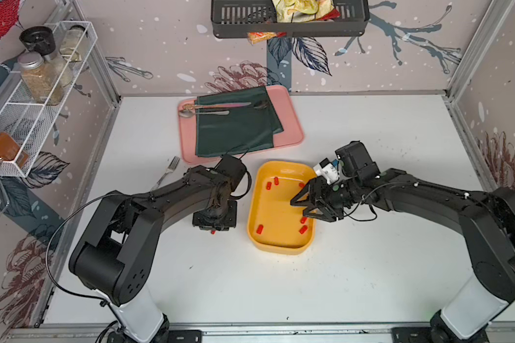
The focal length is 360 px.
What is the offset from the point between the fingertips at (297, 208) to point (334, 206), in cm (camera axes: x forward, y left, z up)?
-7.2, -7.7, 2.3
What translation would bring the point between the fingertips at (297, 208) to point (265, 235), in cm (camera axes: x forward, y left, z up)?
3.8, 7.8, -7.7
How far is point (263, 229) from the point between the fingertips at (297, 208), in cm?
11.7
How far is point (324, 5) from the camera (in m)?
0.91
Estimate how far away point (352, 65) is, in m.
1.22
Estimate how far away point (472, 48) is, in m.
1.13
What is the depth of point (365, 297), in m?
0.83
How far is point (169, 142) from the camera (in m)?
1.10
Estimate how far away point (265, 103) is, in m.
1.19
